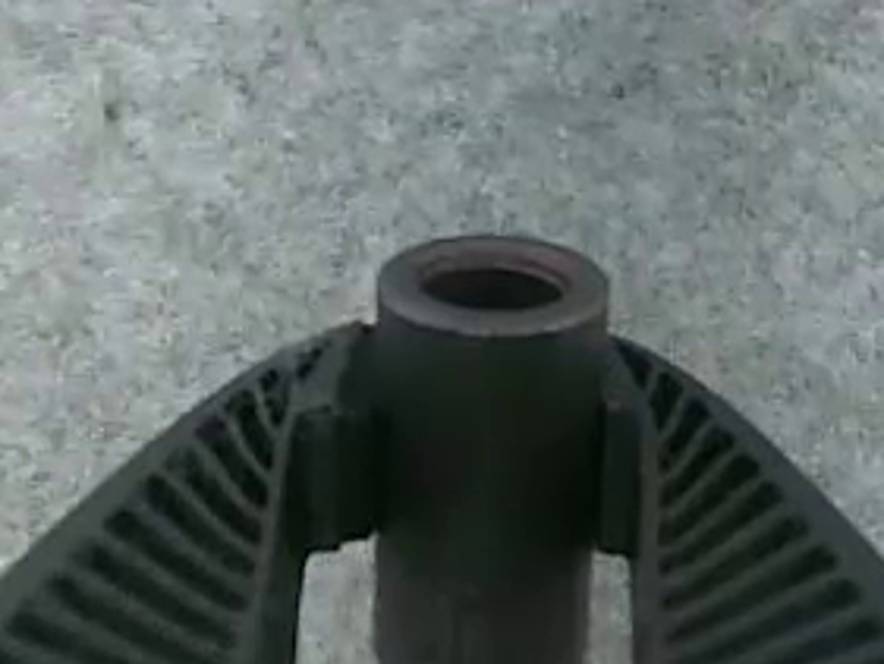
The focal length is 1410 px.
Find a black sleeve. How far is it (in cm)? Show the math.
Position in the image: (489, 438)
Edge pixels: (379, 475), (602, 475)
Size in the image = 602 - 379 = 223 px
Actual size ~ 2.0 cm
Depth = focal length * actual size / size in the image = 1410 * 2.0 / 223 = 12.6 cm
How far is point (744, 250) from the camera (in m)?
0.29
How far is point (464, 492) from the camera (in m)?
0.13
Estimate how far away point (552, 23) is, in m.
0.30
